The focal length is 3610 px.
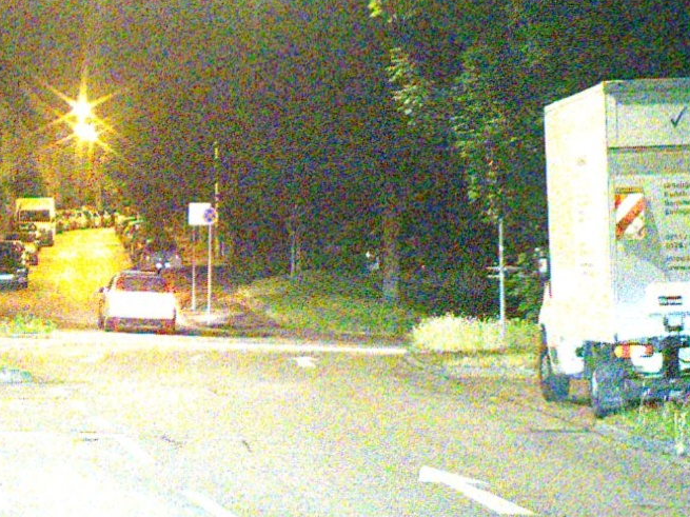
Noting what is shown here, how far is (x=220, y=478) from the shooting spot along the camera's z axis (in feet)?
79.6

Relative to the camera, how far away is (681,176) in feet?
104

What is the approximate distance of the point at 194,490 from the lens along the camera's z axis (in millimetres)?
22941

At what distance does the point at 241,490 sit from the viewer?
23.3 metres

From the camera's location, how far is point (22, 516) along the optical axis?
2032cm

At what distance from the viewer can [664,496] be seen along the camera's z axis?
23.5 m

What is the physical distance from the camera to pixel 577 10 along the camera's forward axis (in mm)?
42806

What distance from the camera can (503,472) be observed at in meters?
26.0
